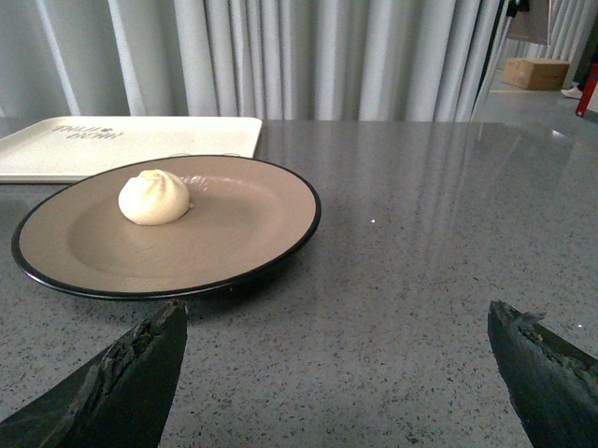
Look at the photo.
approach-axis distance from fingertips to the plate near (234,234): 190 mm
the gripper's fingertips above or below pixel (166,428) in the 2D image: above
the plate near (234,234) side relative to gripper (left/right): left
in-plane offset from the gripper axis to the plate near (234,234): 63 mm to the left, 90 mm down
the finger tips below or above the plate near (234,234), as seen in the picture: below
